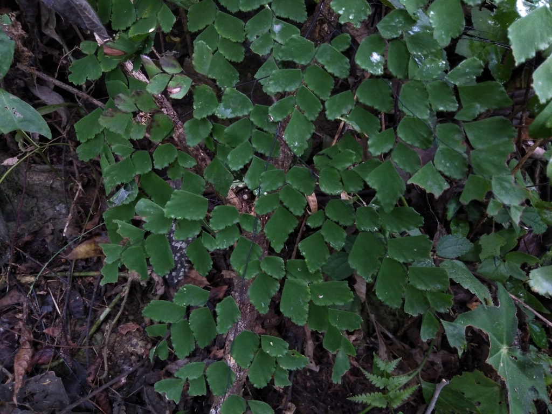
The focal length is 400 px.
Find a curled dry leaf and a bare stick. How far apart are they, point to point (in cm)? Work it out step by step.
Curled dry leaf: at (21, 360), depth ≈ 28.5 cm
Bare stick: at (68, 88), depth ≈ 28.8 cm
Gap in the image plane ≈ 19.5 cm
Depth gap = 28.8 - 28.5 = 0.3 cm
Total distance = √(gap in the image plane² + depth gap²) = √(19.5² + 0.3²) = 19.5 cm
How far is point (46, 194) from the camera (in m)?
0.320
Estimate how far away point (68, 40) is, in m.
0.296
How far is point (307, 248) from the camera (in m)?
0.219
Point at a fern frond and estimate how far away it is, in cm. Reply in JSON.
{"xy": [371, 399], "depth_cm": 25.7}
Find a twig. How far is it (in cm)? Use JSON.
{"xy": [113, 324], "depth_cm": 30.1}
